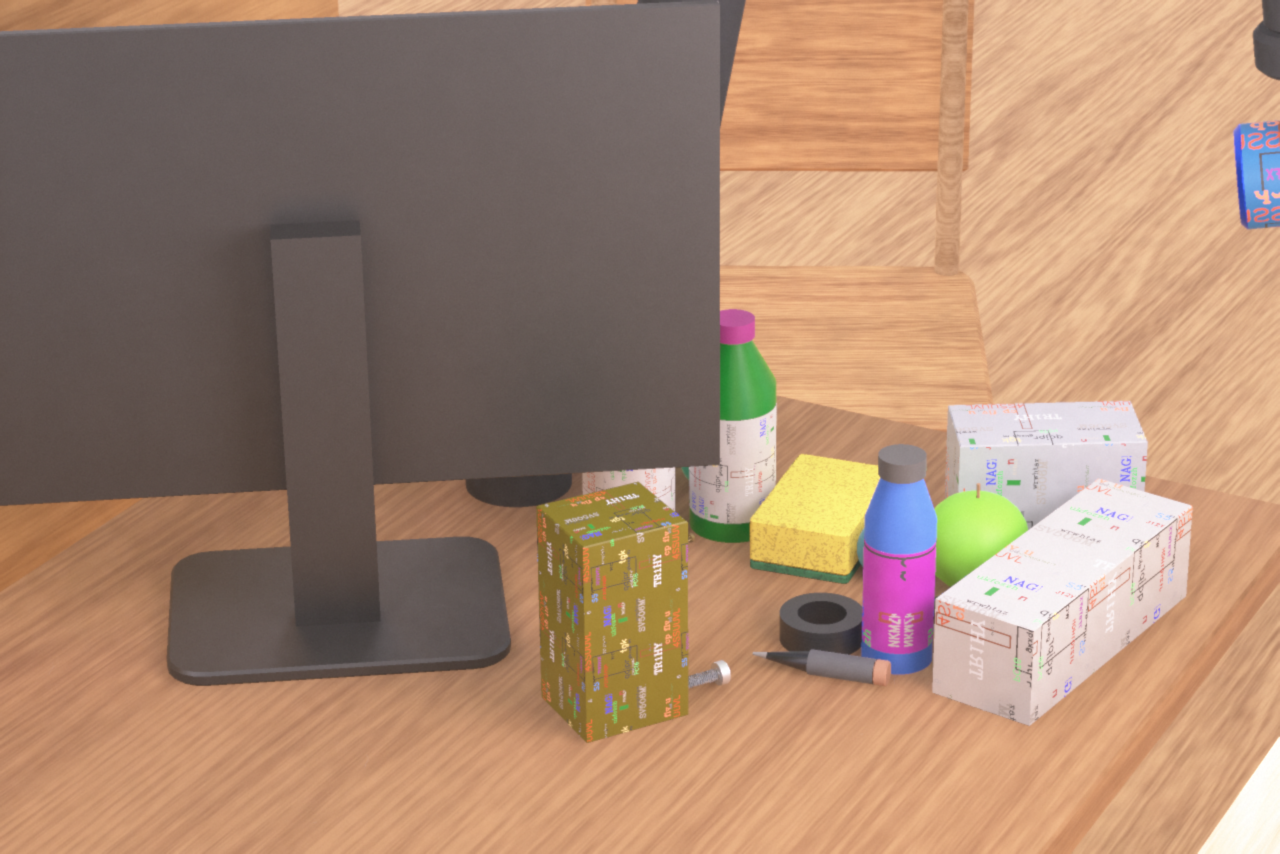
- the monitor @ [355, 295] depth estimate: 195 centimetres
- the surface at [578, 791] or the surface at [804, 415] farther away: the surface at [804, 415]
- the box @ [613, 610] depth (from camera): 190 centimetres
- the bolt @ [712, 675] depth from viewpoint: 199 centimetres
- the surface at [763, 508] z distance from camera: 213 centimetres
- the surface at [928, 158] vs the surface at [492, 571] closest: the surface at [492, 571]
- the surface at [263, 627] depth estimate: 205 centimetres
